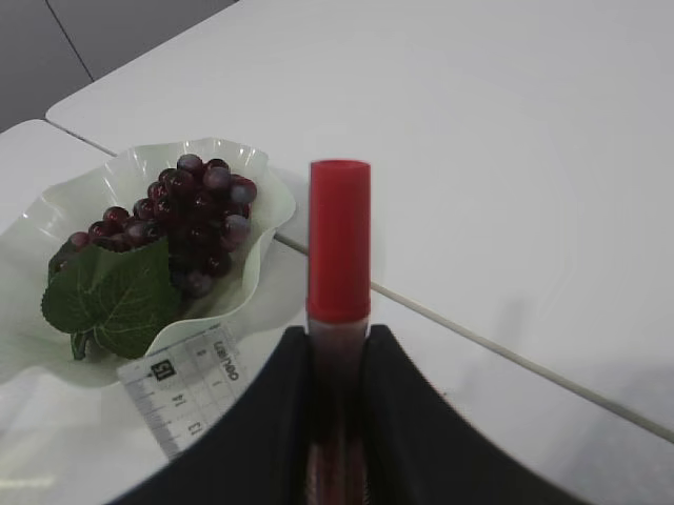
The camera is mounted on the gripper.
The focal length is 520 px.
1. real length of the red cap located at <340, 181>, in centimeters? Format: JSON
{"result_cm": 3.1}
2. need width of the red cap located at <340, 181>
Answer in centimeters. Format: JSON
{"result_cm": 1.1}
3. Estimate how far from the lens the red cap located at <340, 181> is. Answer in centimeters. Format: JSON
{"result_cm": 9.5}
